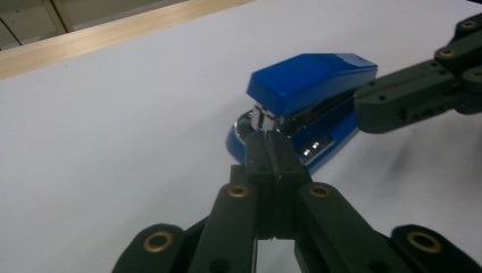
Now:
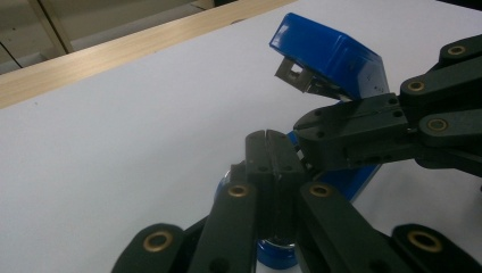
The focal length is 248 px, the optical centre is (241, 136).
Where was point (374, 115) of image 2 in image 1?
moved
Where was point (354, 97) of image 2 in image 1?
moved
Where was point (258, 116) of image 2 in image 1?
hidden
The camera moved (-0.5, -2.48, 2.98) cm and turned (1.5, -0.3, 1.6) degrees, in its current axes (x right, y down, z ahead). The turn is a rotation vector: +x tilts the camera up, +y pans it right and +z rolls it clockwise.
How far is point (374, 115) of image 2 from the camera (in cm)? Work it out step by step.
Same point in image 1: it moved, so can't triangulate
Depth by eye: about 8.9 cm
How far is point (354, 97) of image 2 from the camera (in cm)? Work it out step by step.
Same point in image 1: it moved, so can't triangulate
Depth by eye: about 9.7 cm
